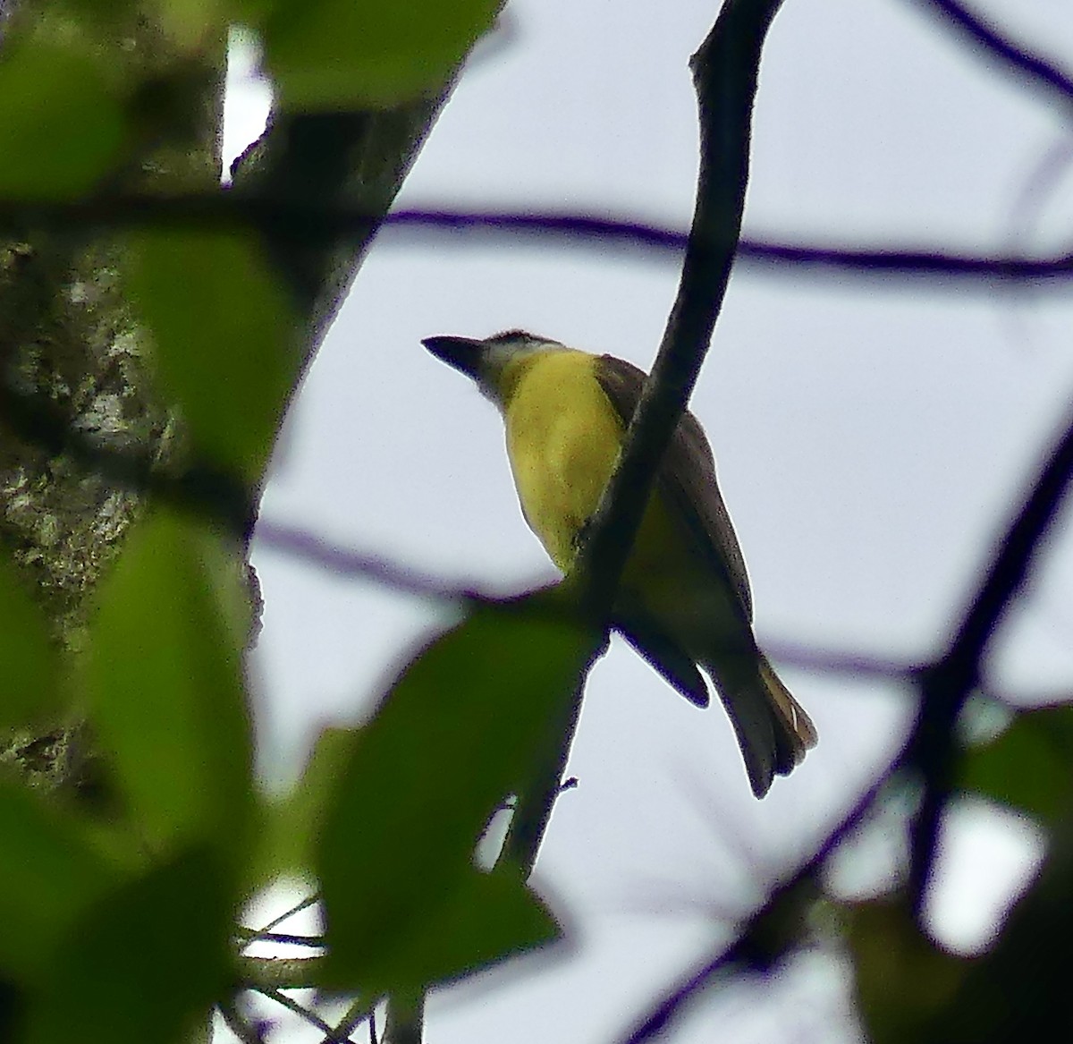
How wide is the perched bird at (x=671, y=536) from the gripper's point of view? Looks like 0.057 m.
